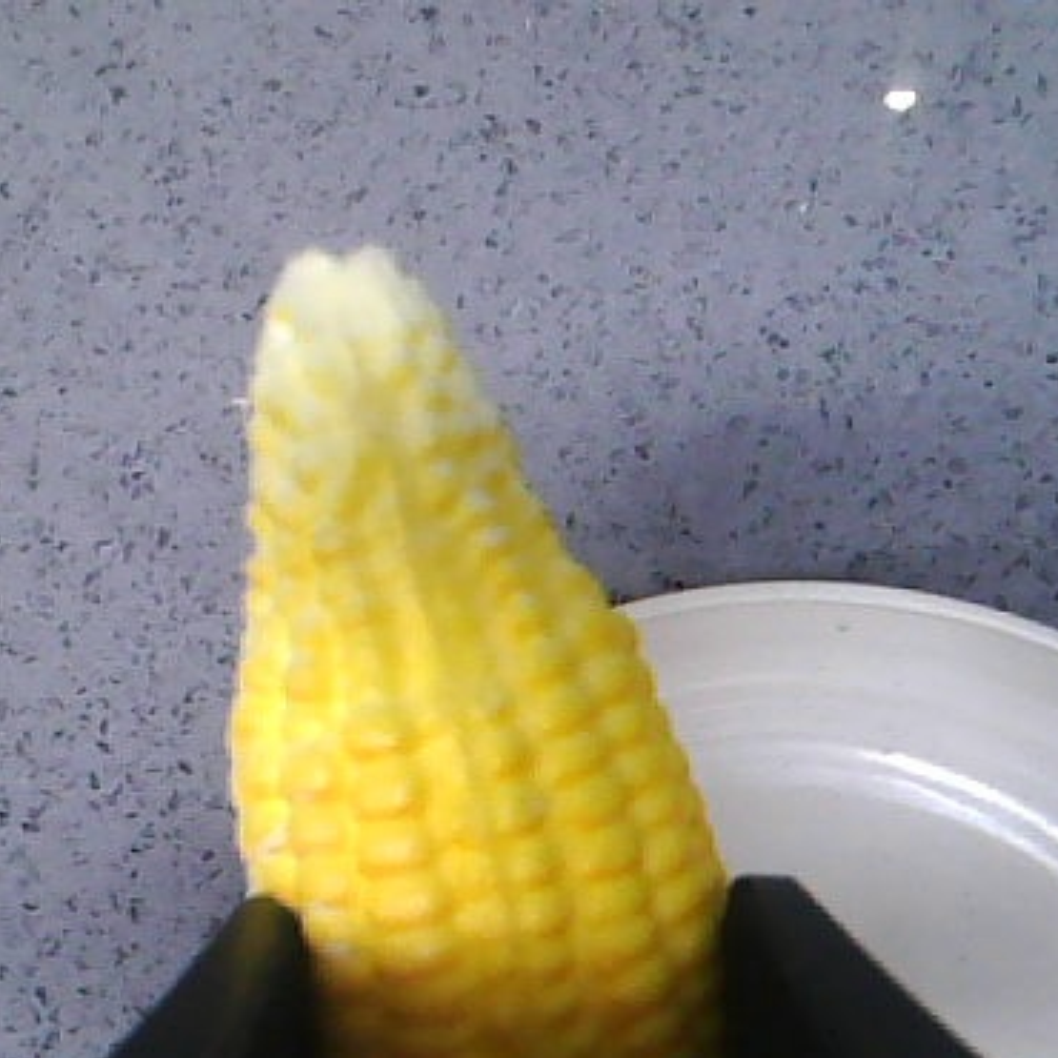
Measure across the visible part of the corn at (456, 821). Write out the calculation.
Real size ~ 3.7 cm
Endpoints: (242, 844), (699, 795)
Apparent size = sqrt((699 - 242)**2 + (844 - 795)**2) = 460 px
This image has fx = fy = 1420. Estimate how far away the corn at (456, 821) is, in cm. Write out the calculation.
Distance = focal length * real size / apparent size = 1420 * 3.7 / 460 = 11.4 cm
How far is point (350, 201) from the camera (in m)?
0.280
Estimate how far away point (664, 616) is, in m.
0.223
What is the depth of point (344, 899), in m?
0.109
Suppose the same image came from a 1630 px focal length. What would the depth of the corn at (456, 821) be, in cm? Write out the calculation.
Distance = focal length * real size / apparent size = 1630 * 3.7 / 460 = 13.1 cm
